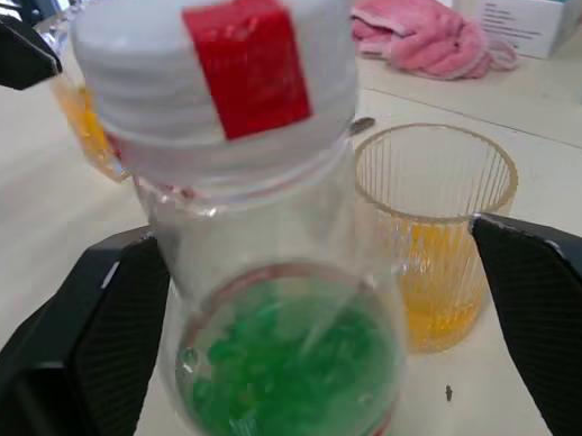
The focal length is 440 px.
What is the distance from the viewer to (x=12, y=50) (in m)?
0.167

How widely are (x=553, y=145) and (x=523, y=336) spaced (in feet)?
0.983

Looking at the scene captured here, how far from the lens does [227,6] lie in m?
0.051

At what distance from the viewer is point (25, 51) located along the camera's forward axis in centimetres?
16.3

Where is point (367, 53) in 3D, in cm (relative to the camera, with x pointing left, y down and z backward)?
(-8.1, -17.4, -45.7)

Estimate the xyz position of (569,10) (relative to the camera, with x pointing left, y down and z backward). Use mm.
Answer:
(-264, -197, -408)

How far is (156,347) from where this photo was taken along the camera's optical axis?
0.282ft

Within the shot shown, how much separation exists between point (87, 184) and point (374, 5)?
0.351m

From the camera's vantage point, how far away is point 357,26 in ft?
1.542

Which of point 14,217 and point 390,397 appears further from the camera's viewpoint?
point 14,217

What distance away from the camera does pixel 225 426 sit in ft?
0.305

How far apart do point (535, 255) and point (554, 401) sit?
25 millimetres

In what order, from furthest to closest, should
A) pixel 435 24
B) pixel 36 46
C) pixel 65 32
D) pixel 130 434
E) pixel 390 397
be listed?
pixel 435 24
pixel 65 32
pixel 36 46
pixel 390 397
pixel 130 434

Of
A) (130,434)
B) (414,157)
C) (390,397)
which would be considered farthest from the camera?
(414,157)

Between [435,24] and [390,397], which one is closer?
[390,397]

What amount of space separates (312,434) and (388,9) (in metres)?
0.464

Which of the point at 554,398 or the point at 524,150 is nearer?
the point at 554,398

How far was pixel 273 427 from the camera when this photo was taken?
92mm

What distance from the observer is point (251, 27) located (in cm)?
4.7

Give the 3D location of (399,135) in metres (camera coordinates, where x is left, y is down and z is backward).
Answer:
(-0.050, -0.038, -0.203)

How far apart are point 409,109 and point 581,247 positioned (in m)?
0.331

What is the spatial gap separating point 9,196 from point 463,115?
37.9 cm

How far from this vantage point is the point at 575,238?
0.075 meters
